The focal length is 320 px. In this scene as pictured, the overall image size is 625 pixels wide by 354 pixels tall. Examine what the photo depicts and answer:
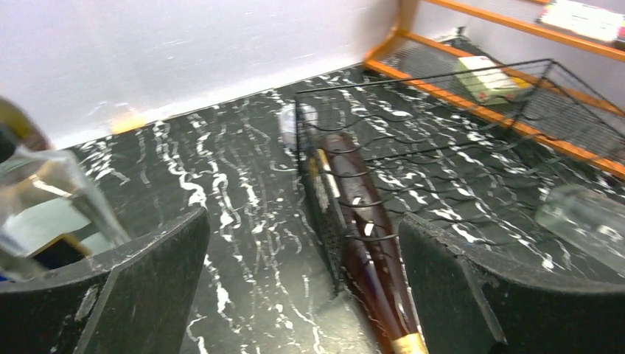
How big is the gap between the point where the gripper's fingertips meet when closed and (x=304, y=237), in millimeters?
280

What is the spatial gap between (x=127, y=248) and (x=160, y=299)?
20 mm

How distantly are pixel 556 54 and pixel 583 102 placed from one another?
11.1cm

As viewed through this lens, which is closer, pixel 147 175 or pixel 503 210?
pixel 503 210

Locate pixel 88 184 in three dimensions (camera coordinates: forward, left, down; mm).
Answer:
(250, 173, 4)

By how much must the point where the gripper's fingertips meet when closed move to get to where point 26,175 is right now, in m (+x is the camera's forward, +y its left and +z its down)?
(0.066, 0.190, -0.021)

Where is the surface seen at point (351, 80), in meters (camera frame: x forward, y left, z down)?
(0.659, -0.092, -0.207)

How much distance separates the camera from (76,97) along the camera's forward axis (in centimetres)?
50.8

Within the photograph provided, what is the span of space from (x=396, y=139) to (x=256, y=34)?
0.314 m

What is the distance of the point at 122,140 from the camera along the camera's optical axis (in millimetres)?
539

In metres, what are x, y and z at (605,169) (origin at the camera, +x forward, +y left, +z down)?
(0.482, -0.458, -0.017)

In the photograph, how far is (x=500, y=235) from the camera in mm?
427

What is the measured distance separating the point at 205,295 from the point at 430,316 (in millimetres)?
321

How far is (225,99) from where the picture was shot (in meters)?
0.613

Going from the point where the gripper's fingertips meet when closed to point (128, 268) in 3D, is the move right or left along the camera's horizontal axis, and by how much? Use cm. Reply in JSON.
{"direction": "left", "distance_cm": 4.5}

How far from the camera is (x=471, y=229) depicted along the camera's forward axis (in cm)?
43.3

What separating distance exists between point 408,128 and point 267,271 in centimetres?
35.1

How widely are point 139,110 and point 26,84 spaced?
15.4cm

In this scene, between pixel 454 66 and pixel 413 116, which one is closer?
pixel 413 116

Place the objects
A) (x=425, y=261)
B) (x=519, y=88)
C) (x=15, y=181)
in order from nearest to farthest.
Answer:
(x=425, y=261) < (x=15, y=181) < (x=519, y=88)

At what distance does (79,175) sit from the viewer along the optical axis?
0.244 m

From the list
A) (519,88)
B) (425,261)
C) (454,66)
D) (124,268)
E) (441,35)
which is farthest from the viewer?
(441,35)

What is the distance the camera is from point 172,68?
0.548 m

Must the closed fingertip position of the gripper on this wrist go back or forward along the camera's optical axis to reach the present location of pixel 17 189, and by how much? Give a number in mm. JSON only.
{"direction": "forward", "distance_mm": 65}

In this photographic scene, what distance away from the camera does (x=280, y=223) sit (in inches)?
17.22

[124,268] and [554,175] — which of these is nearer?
[124,268]

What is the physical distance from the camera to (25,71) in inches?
17.93
